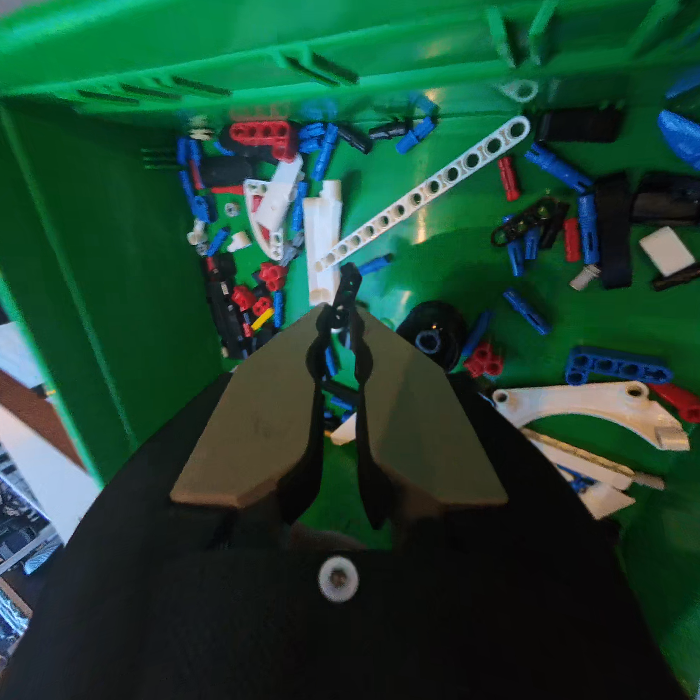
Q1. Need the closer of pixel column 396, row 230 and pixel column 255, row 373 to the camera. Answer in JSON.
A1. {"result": "pixel column 255, row 373"}

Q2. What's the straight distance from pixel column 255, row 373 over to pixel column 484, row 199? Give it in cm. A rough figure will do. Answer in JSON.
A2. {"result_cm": 11}

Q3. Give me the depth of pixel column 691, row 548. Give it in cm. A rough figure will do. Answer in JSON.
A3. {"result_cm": 13}

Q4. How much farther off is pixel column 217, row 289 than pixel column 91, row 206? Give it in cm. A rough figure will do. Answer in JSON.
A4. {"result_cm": 6}

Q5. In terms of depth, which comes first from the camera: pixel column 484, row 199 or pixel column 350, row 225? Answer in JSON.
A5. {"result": "pixel column 484, row 199"}

